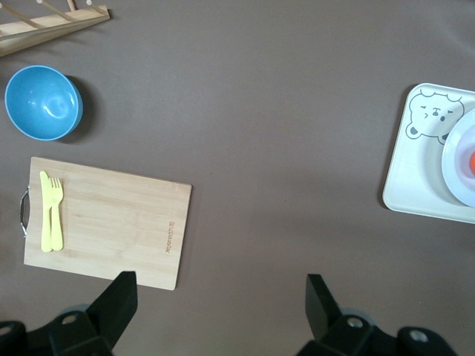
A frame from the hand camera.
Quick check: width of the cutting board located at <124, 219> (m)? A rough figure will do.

0.32 m

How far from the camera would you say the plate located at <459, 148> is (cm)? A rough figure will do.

59 cm

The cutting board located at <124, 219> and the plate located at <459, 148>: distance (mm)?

713 mm

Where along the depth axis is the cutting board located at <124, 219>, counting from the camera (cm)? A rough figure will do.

60 cm

